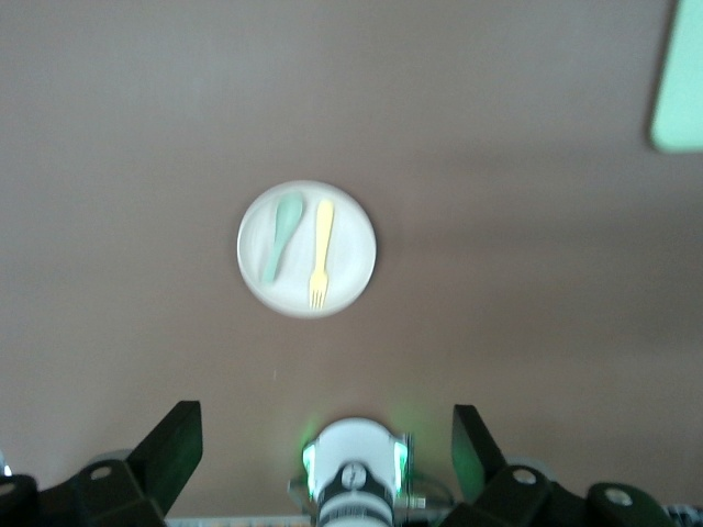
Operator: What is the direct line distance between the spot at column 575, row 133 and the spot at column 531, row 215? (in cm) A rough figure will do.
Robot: about 12 cm
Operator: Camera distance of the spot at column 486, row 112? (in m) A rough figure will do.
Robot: about 0.57 m
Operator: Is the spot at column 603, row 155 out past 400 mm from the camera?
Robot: yes
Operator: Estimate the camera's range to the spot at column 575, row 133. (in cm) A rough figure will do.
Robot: about 58 cm
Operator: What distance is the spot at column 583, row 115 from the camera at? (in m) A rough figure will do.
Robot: about 0.57 m
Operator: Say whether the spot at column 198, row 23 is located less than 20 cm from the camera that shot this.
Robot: no
